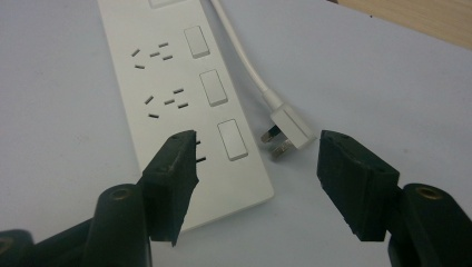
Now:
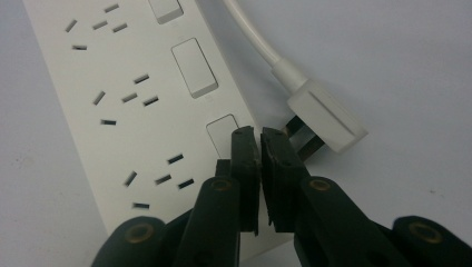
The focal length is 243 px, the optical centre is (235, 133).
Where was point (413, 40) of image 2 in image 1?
[356, 87]
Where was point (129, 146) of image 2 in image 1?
[166, 132]
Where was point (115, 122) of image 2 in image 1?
[158, 117]
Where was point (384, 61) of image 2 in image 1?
[337, 98]
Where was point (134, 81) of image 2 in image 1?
[173, 92]
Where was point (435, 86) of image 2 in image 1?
[368, 118]
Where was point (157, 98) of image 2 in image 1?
[187, 104]
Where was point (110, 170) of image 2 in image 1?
[151, 147]
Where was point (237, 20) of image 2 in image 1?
[243, 62]
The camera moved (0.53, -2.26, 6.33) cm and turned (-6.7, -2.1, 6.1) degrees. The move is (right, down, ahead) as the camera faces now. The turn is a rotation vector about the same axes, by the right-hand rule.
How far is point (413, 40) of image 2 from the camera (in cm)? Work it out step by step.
Same point in image 1: (356, 87)
Lens distortion: small
Without the rotation = (356, 87) rotated by (6.7, 2.1, -6.1) degrees = (364, 42)
Parallax in x = 364 - 413 = -49 px
Pixels from centre = 364 - 235 = 129 px
Depth = (focal length · move right - pixels from centre · move ahead) / parallax = (243 · 0.53 - 129 · 6.33) / (-49) = (128.79 - 816.57) / (-49) = -687.78 / (-49) = 14.0 cm
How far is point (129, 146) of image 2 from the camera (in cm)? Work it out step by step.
Same point in image 1: (166, 132)
Lens distortion: small
Without the rotation = (166, 132) rotated by (6.7, 2.1, -6.1) degrees = (174, 111)
Parallax in x = 174 - 129 = 45 px
Pixels from centre = 174 - 235 = -61 px
Depth = (focal length · move right - pixels from centre · move ahead) / parallax = (243 · 0.53 - (-61) · 6.33) / 45 = (128.79 - (-386.13)) / 45 = 514.92 / 45 = 11.4 cm
